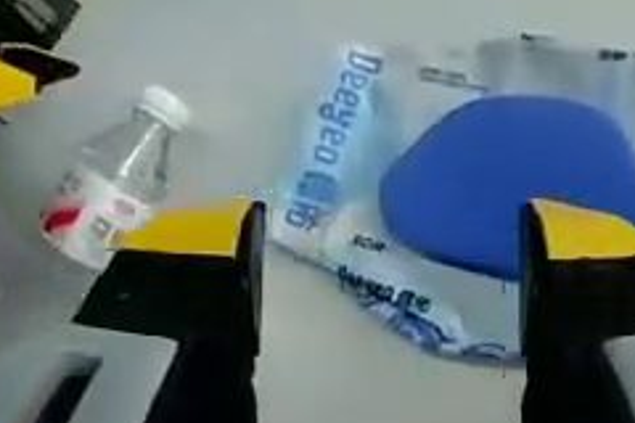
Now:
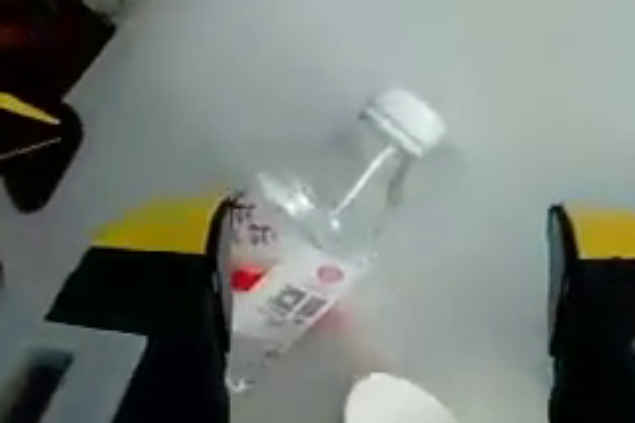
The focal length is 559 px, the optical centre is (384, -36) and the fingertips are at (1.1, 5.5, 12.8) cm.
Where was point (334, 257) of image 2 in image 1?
[125, 193]
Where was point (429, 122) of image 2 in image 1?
[175, 104]
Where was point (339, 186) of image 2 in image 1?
[124, 151]
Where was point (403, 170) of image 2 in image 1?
[167, 142]
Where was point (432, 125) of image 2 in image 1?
[177, 107]
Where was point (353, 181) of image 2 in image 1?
[134, 147]
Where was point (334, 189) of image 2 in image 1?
[121, 153]
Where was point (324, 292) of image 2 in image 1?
[123, 223]
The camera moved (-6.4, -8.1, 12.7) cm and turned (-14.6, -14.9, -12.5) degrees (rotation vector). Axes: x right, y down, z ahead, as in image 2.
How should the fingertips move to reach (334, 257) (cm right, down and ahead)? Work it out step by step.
Match in image 1: (125, 193)
Lens distortion: large, but it mostly cancels out here
Corrected for the turn = (125, 193) rotated by (14.6, 14.9, 12.5) degrees = (272, -10)
Shift in y = -10 - 257 = -267 px
Pixels from centre = -10 - (-36) = 26 px
Depth = (focal length × move down - pixels from centre × move ahead) / shift = (559 × (-8.1) - 26 × 12.7) / (-267) = (-4527.9 - 330.2) / (-267) = -4858.1 / (-267) = 18.2 cm
Right of the camera ≈ -1.8 cm
Down from the camera ≈ 10.6 cm
From the fingertips = (right, down, depth) - fingertips = (-1.8, 10.6, 18.2) - (1.1, 5.5, 12.8) = (-2.9, 5.1, 5.4) cm
If I closed now, would that point be between the fingertips? no
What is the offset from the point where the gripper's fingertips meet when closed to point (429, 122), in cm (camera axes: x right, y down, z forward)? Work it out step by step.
Match in image 1: (175, 104)
Lens distortion: large, but it mostly cancels out here
Corrected for the turn = (175, 104) rotated by (14.6, 14.9, 12.5) degrees = (323, -74)
Shift in y = -74 - 122 = -196 px
Pixels from centre = -74 - (-36) = -38 px
Depth = (focal length × move down - pixels from centre × move ahead) / shift = (559 × (-8.1) - (-38) × 12.7) / (-196) = (-4527.9 - (-482.6)) / (-196) = -4045.3 / (-196) = 20.6 cm
Right of the camera ≈ 1.7 cm
Down from the camera ≈ 6.0 cm
From the fingertips = (right, down, depth) - fingertips = (1.7, 6.0, 20.6) - (1.1, 5.5, 12.8) = (0.6, 0.5, 7.8) cm
If I closed now, would that point be between the fingertips? no
